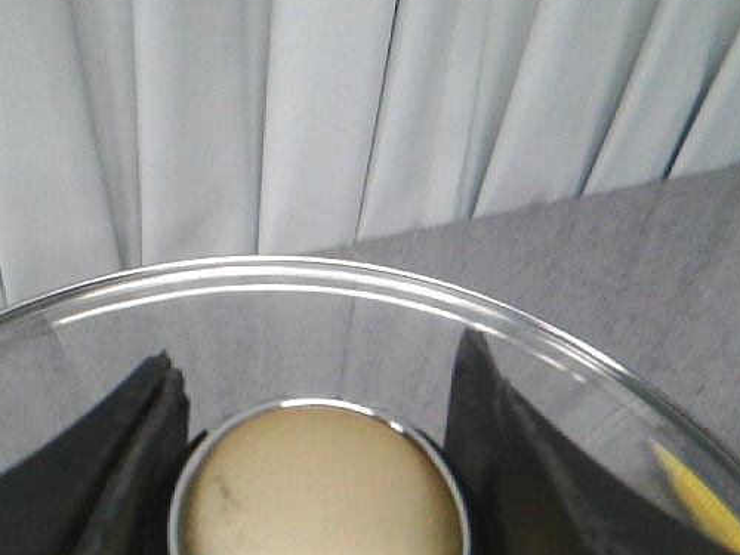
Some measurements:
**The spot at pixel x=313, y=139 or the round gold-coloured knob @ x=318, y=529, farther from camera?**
The more distant is the spot at pixel x=313, y=139.

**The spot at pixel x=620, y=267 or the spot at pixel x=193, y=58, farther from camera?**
The more distant is the spot at pixel x=620, y=267.

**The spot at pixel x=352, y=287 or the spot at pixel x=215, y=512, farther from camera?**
The more distant is the spot at pixel x=352, y=287.

